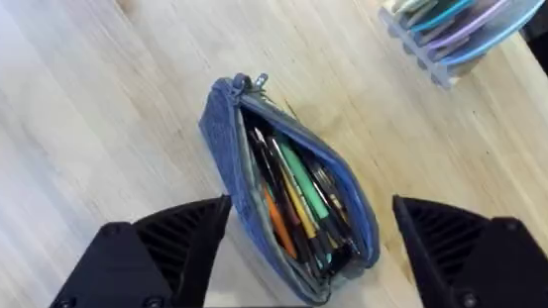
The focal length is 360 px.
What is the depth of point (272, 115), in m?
0.32
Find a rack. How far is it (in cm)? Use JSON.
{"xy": [426, 60], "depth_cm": 43.7}
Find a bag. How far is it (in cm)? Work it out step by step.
Position in the image: (235, 149)
Endpoints: (246, 75), (335, 285)
Span in the image = √((335 − 246)² + (285 − 75)²) = 228 px
True span ≈ 22.0 cm
Depth = focal length × true span / span in the image = 360 × 22.0 / 228 = 34.7 cm
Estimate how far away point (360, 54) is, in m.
0.43
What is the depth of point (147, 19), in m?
0.38
